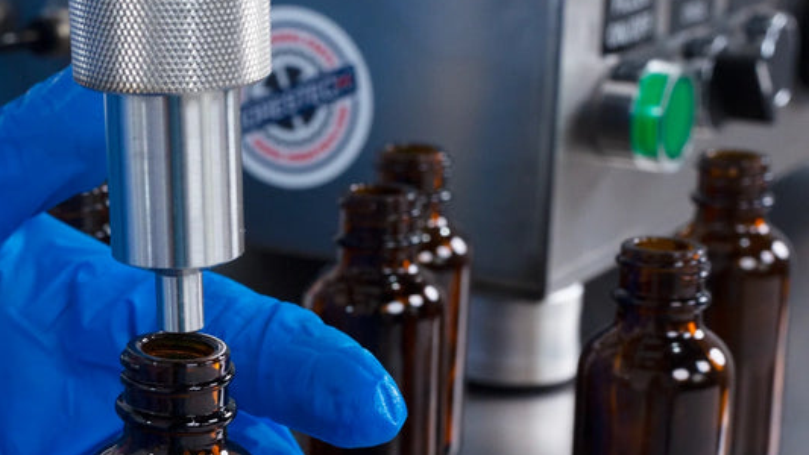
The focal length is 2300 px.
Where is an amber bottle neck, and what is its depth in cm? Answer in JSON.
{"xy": [176, 390], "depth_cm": 39.5}
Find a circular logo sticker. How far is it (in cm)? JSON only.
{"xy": [307, 103], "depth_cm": 65.0}
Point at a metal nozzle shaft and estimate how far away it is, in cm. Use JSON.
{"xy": [179, 302], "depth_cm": 39.0}
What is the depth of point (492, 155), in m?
0.626
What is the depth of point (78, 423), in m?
0.507
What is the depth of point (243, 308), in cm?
48.7
